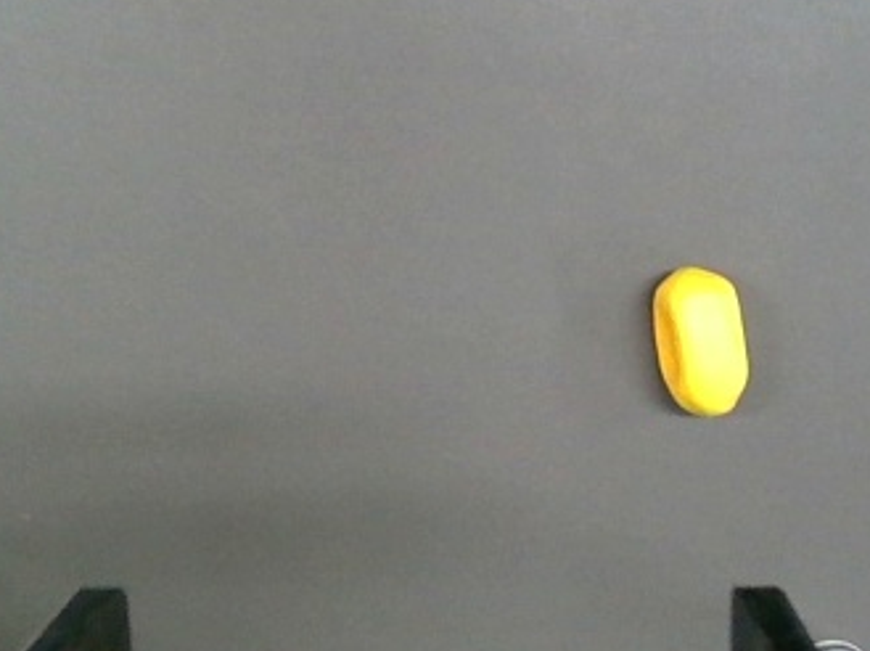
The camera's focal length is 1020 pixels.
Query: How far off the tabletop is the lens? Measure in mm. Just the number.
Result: 561
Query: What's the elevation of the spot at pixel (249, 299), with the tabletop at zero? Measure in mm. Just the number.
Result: 0
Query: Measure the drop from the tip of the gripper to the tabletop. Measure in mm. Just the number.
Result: 416
